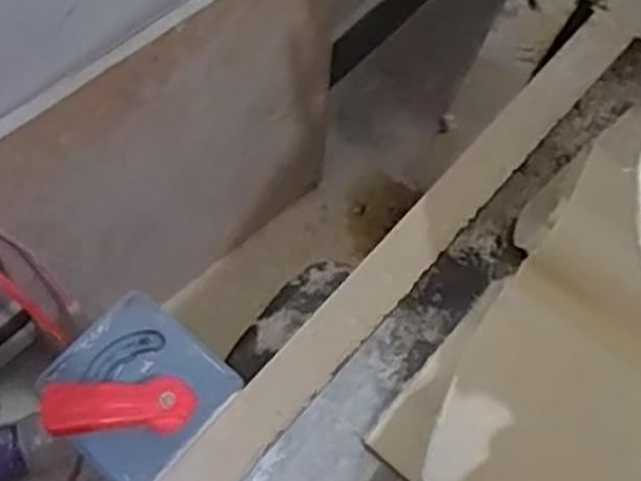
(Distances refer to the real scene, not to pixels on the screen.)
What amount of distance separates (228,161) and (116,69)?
0.898ft

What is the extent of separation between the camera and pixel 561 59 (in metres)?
0.607

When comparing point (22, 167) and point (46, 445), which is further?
point (46, 445)

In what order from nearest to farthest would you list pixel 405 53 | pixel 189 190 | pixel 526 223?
pixel 526 223
pixel 189 190
pixel 405 53

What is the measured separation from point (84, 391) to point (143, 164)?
0.463 metres

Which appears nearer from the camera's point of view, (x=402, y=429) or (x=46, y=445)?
(x=402, y=429)

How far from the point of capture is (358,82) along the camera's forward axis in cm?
132.6

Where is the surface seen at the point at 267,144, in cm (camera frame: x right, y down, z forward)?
(-7.0, -12.5, 101.4)

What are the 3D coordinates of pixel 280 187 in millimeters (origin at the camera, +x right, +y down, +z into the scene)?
(-59, -76, 1123)

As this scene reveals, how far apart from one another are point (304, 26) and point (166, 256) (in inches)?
13.50

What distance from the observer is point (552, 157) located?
2.104ft

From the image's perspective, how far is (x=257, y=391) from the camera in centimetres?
47.3

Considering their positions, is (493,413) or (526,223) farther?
(526,223)

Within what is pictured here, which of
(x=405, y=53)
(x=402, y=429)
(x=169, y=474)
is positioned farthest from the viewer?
(x=405, y=53)

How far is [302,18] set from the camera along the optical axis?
0.889 m

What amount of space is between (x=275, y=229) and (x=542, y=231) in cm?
65.2

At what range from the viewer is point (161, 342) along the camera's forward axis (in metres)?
0.482

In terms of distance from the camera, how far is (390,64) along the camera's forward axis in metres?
1.351

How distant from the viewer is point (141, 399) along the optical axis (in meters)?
0.425

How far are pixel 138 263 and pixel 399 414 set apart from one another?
1.713 feet

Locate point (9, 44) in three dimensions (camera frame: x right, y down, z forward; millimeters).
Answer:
(-252, -159, 603)

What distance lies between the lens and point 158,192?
0.898m

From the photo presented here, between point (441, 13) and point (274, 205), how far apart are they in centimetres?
48.2
